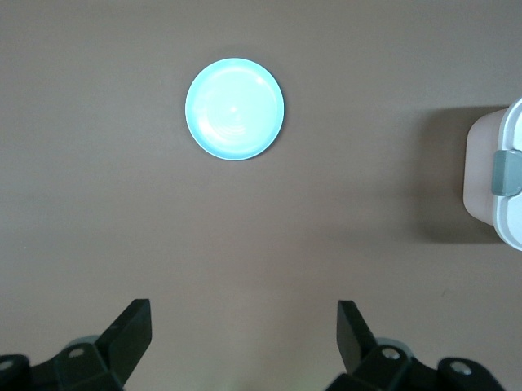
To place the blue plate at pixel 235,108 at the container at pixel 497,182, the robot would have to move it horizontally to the right in the image.
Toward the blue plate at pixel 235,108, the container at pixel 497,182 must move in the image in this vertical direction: up.
